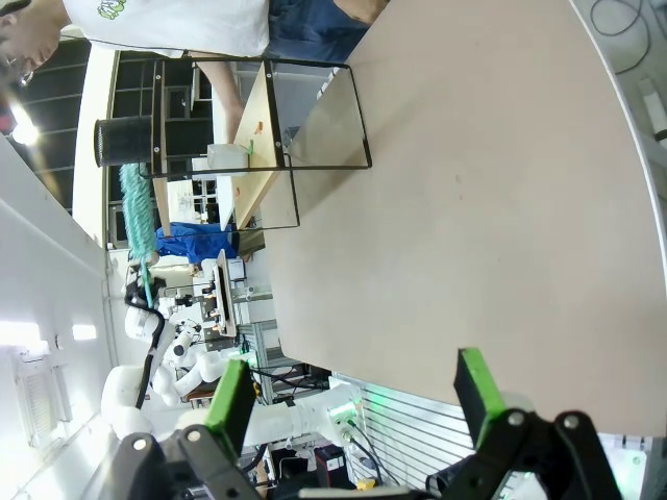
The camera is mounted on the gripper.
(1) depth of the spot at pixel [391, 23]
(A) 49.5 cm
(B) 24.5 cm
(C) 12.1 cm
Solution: (A) 49.5 cm
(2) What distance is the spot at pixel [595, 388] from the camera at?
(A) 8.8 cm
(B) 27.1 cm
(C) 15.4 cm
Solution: (B) 27.1 cm
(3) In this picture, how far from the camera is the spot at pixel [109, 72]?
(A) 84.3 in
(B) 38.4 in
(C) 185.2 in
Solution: (C) 185.2 in
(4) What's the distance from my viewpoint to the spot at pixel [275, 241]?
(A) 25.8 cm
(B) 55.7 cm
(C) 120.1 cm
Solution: (C) 120.1 cm
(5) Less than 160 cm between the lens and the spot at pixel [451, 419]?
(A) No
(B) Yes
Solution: (B) Yes
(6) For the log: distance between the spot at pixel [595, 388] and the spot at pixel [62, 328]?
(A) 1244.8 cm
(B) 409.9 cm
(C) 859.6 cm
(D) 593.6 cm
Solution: (B) 409.9 cm
